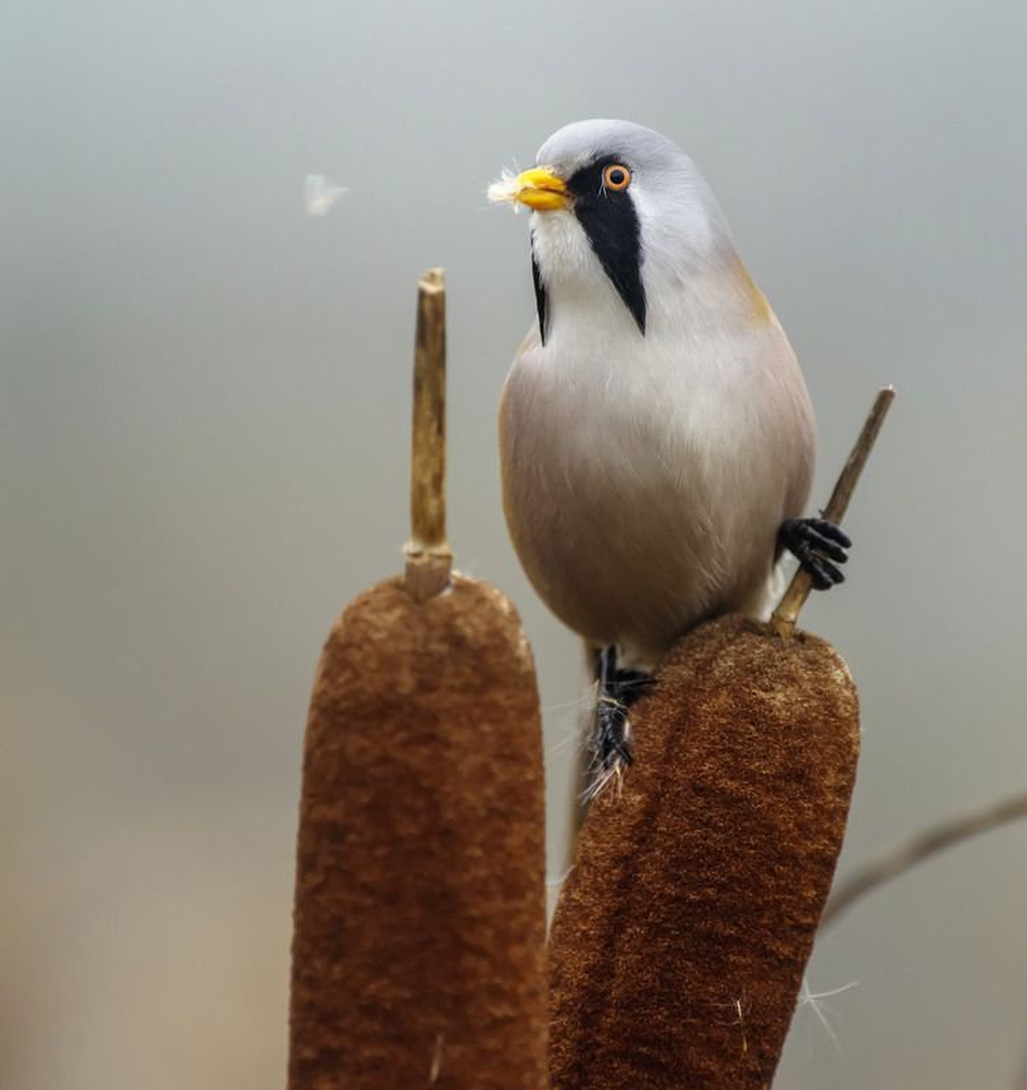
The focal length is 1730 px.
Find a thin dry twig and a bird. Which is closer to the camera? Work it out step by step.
Thin dry twig: pixel (428, 446), depth ≈ 21.6 cm
Bird: pixel (646, 414), depth ≈ 26.2 cm
Comparison: 21.6 < 26.2
Closer: thin dry twig
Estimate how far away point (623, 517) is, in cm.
27.0
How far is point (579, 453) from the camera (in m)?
0.266
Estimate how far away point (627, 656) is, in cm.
30.4
